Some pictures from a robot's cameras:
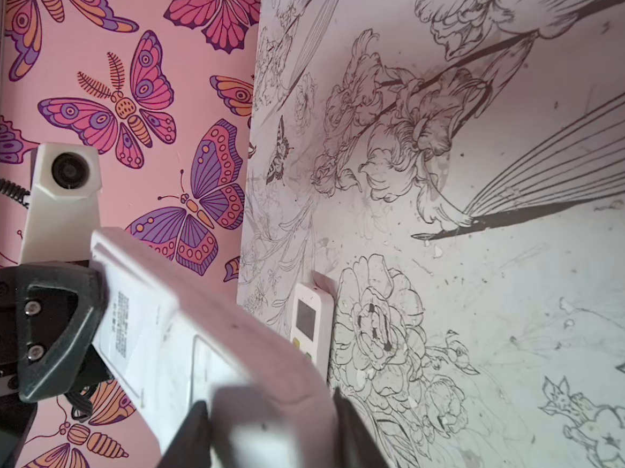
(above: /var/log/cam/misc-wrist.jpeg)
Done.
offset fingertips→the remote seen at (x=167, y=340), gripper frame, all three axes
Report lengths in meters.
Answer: 0.031 m to the left, 0.003 m up and 0.024 m forward to get there.
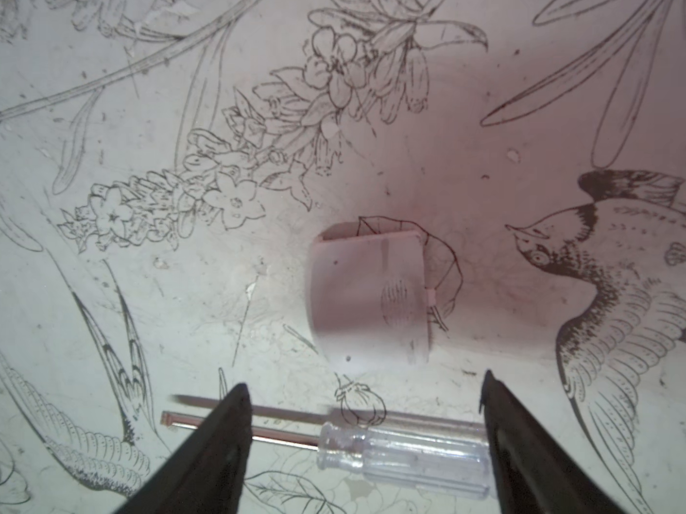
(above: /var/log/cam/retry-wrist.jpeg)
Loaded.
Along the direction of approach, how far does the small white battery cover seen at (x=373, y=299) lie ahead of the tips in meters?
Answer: 0.034 m along the approach axis.
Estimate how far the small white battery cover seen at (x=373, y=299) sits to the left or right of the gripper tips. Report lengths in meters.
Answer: It comes to 0.004 m to the right.
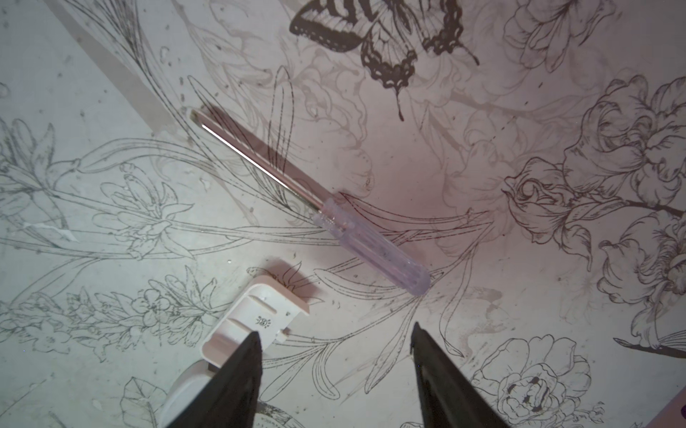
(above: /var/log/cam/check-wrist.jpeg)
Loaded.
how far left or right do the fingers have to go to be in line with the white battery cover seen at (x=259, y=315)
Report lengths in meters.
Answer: 0.043 m to the left, approximately.
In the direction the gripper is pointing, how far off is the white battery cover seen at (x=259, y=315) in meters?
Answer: About 0.037 m along the axis.
